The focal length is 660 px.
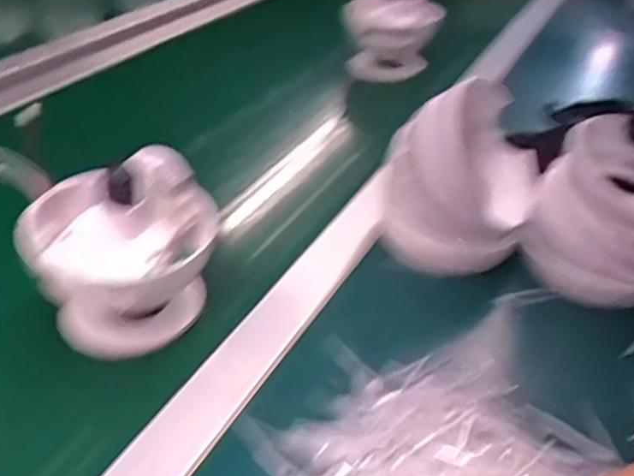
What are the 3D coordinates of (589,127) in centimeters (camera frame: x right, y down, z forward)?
(21.5, -8.7, 52.2)

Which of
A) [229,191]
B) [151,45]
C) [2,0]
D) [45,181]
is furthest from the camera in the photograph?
[2,0]

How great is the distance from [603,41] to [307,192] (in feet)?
2.528

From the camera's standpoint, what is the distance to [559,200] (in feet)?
1.624

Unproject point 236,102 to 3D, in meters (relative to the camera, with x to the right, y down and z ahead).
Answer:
(-0.111, -0.186, 0.900)

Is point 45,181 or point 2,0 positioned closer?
point 45,181

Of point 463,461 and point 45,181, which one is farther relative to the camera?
point 45,181

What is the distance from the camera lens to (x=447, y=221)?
0.501 m

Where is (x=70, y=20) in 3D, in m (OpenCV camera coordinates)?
(-0.485, -0.429, 1.284)

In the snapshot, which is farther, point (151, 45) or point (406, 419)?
point (151, 45)

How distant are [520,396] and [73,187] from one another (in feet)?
1.074

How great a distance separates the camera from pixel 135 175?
17.49 inches

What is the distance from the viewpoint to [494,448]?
0.379 metres

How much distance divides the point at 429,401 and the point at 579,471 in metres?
0.092

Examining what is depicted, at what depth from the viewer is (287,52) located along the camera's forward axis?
88.2 cm

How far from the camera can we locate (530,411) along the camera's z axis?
41.2 centimetres

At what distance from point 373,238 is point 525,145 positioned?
0.502 ft

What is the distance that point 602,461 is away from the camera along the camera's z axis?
386 millimetres

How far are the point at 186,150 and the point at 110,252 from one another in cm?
52.0

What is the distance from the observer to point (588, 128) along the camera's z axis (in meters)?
0.519

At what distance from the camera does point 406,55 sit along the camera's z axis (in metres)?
0.907

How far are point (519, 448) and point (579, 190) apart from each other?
0.198 metres

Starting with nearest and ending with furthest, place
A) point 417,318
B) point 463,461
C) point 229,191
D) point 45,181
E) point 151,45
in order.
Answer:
point 463,461 → point 45,181 → point 417,318 → point 151,45 → point 229,191
